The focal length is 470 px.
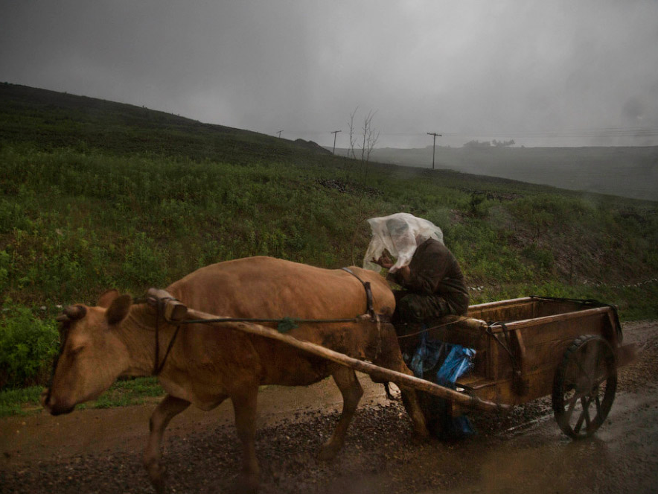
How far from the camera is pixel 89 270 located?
9840mm

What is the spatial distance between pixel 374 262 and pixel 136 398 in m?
3.59

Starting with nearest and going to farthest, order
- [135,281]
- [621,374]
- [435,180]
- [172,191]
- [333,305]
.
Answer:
1. [333,305]
2. [621,374]
3. [135,281]
4. [172,191]
5. [435,180]

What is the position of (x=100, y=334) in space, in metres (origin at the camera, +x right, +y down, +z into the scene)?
(-1.73, 0.66, 3.49)

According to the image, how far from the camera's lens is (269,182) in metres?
18.5

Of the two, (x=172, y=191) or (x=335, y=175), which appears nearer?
(x=172, y=191)

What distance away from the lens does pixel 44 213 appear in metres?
11.3

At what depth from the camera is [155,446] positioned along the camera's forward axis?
3.73m

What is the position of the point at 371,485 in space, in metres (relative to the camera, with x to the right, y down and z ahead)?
(0.38, 2.12, 4.15)

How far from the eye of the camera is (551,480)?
4.39 meters

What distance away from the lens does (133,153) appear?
71.3ft

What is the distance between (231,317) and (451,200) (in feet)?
72.4

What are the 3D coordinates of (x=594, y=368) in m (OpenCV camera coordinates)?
(3.12, 1.43, 5.57)

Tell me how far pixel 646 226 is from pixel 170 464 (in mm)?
29145

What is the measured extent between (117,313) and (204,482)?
1.70 meters

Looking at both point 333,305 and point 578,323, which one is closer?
point 333,305

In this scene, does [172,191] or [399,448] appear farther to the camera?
[172,191]

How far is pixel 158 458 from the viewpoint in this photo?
12.0 feet

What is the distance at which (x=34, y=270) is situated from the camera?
9.25m

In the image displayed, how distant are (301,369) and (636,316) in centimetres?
1242

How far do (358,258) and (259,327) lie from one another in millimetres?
11336

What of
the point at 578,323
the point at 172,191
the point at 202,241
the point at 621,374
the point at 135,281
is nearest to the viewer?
the point at 578,323

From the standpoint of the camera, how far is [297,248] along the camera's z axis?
1392 cm
